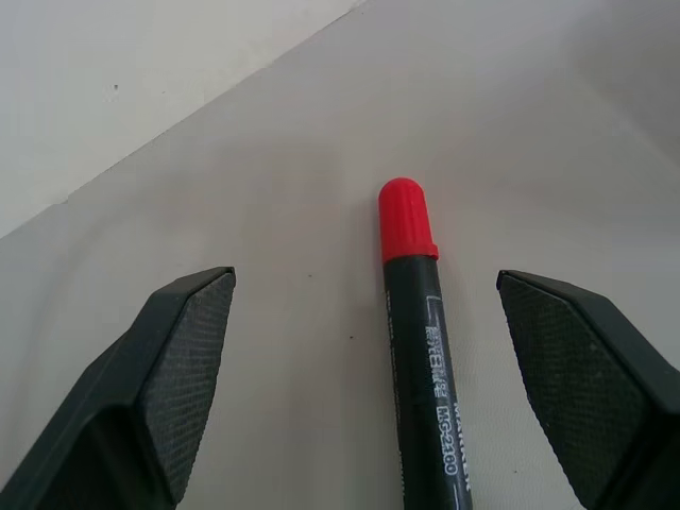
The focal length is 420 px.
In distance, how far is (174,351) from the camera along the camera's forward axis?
67 mm

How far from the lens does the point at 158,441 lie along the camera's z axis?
0.062 metres

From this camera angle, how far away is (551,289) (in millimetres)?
79

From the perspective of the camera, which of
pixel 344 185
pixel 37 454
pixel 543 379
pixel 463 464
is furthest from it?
pixel 344 185

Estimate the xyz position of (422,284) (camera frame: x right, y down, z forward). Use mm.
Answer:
(27, 9, 138)

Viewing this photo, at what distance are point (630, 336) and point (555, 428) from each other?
0.90 inches

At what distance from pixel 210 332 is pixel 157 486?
29 mm

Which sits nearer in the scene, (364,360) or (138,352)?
(138,352)

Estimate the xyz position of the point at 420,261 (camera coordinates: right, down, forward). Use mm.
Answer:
(27, 2, 142)

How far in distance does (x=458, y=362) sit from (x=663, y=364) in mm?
74

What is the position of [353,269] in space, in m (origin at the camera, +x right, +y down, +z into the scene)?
(0.005, 0.005, 0.159)

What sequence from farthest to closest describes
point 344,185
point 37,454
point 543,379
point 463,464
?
point 344,185 > point 463,464 > point 543,379 > point 37,454

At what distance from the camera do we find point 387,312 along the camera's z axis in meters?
0.151

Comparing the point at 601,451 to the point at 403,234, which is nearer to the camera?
the point at 601,451

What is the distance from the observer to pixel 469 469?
0.118 meters

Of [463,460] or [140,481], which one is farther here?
[463,460]

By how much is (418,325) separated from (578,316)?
0.209 feet

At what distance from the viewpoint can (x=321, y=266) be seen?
0.531 ft

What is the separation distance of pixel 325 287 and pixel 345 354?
0.087 feet

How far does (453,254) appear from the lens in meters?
0.149

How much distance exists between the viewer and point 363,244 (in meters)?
0.163

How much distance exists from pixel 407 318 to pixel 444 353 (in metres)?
0.015

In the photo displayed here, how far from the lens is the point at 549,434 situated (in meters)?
0.078
